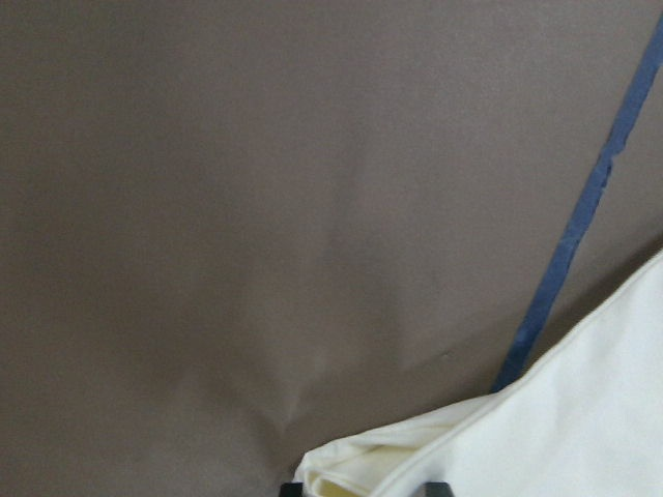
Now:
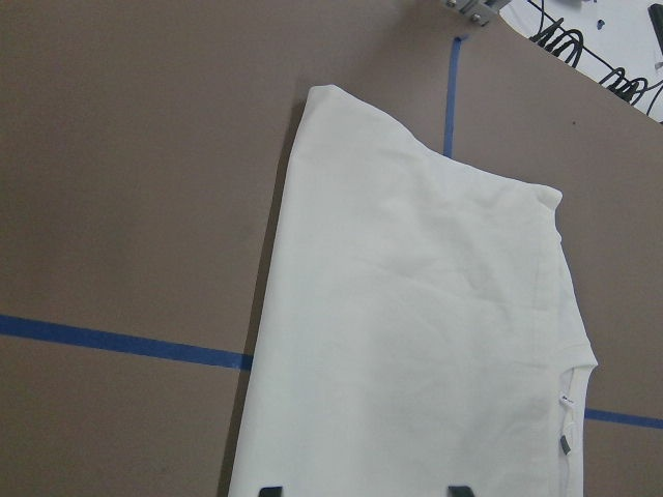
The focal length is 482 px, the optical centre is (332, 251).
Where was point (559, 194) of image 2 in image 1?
out of view
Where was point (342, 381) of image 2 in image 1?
out of view
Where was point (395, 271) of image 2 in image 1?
out of view
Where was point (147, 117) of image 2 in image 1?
out of view
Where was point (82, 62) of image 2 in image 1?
out of view
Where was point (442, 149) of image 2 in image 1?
out of view
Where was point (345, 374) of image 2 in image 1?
out of view
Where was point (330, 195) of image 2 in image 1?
out of view
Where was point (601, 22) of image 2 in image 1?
out of view
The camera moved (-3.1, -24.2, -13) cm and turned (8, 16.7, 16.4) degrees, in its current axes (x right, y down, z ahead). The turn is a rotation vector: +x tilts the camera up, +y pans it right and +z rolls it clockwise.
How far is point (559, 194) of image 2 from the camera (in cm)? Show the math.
Same point in image 1: out of view, so can't triangulate
Estimated depth ≈ 51.1 cm
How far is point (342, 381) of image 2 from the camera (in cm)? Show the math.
Same point in image 1: out of view, so can't triangulate
Estimated depth ≈ 34.2 cm
